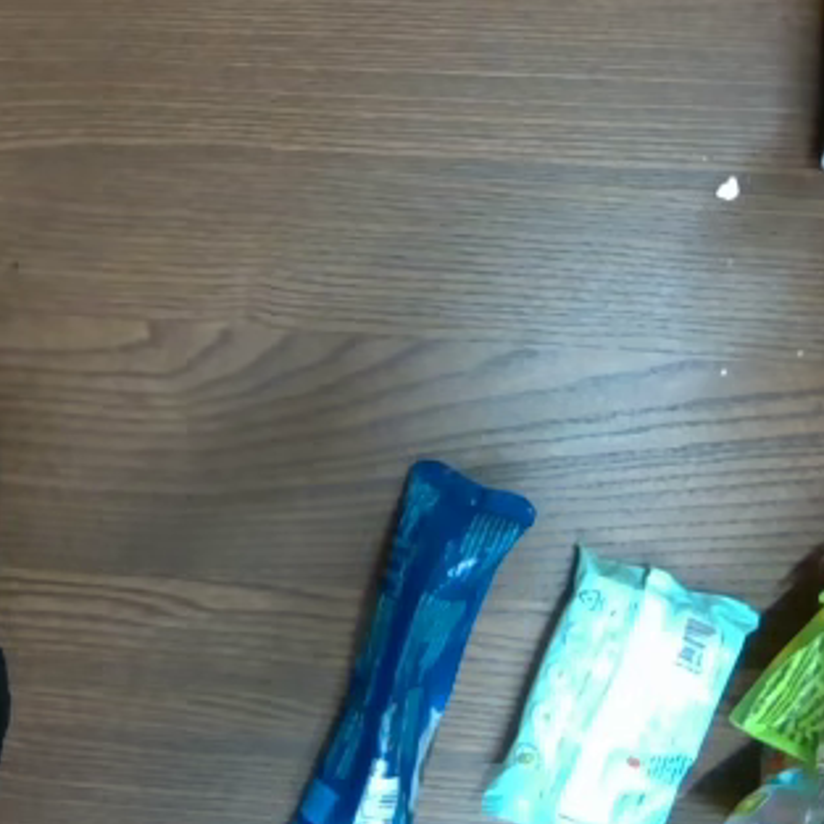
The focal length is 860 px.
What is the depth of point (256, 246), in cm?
41.9
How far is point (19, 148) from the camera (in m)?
0.425
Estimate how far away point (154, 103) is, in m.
0.425
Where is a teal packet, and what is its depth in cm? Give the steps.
Pixel: (646, 643)
Opposite edges: (537, 677), (701, 741)
Span in the image = √((701 − 537)² + (741 − 677)²) = 176 px
Actual span ≈ 7.5 cm
Distance = focal length × actual span / span in the image = 860 × 7.5 / 176 = 36.6 cm
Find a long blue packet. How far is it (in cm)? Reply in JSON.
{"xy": [467, 522], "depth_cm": 37.7}
